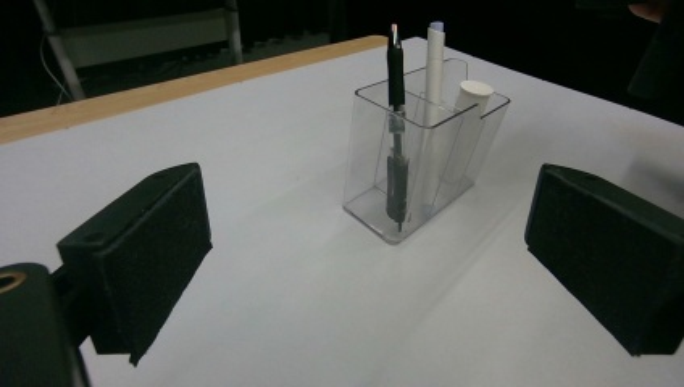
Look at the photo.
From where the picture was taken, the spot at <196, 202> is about 79 mm away.
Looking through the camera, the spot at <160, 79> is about 1985 mm away.
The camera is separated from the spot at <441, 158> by 236 mm.
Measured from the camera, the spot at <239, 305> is 219 mm away.
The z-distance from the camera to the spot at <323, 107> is 433 mm.
